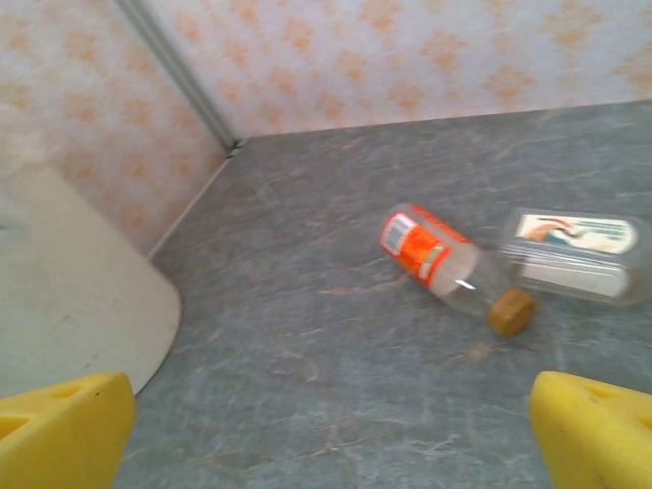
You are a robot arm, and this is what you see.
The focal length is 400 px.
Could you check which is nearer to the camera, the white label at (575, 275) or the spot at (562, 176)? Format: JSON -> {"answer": "white label at (575, 275)"}
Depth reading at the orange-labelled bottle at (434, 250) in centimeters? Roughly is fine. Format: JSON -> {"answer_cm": 35}
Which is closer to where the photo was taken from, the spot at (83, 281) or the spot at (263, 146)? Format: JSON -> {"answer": "spot at (83, 281)"}
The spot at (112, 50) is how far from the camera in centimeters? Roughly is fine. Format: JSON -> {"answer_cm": 67}
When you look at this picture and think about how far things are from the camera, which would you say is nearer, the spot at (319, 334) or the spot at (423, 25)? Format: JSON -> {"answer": "spot at (319, 334)"}
